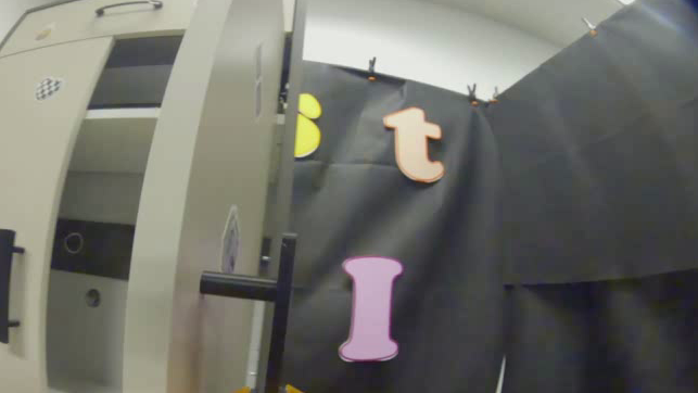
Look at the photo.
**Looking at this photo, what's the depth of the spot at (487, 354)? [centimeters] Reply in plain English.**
It's roughly 87.7 cm from the lens.

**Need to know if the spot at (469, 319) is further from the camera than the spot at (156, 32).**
yes

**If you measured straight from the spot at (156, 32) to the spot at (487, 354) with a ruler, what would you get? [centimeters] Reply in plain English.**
~114.3 cm

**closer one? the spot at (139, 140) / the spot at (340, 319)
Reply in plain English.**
The spot at (139, 140), by the look of it.

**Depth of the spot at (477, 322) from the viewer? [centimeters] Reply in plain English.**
Roughly 90.4 cm.

